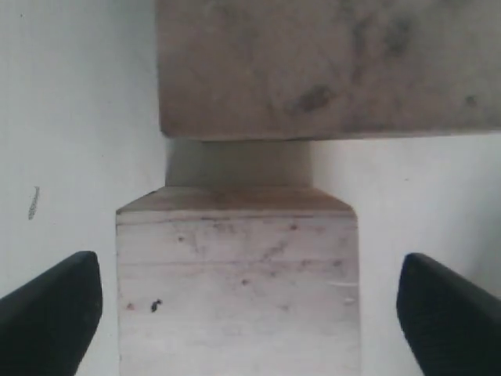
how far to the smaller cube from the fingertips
0.034m

